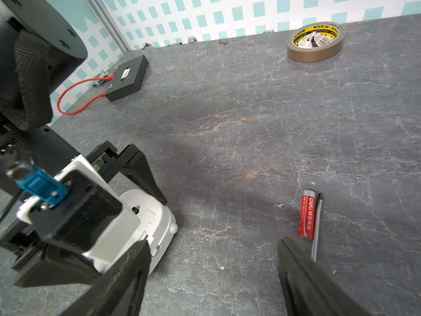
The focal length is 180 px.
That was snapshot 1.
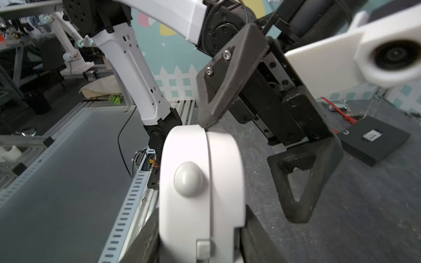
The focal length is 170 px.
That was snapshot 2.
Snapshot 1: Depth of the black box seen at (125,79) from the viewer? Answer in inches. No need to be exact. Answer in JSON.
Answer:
{"answer_in": 20}
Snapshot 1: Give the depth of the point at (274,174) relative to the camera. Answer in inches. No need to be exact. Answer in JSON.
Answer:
{"answer_in": 9}
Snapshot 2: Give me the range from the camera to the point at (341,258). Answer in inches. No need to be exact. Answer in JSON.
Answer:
{"answer_in": 12}
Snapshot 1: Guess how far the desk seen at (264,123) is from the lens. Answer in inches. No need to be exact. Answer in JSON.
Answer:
{"answer_in": 11}
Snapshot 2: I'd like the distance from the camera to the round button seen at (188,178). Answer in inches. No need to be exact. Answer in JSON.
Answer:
{"answer_in": 3}
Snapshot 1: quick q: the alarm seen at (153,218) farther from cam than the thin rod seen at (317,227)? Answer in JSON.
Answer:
{"answer": true}
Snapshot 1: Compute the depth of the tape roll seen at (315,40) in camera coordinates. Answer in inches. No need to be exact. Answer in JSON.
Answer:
{"answer_in": 13}
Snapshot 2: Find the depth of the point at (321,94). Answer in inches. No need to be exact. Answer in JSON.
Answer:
{"answer_in": 6}
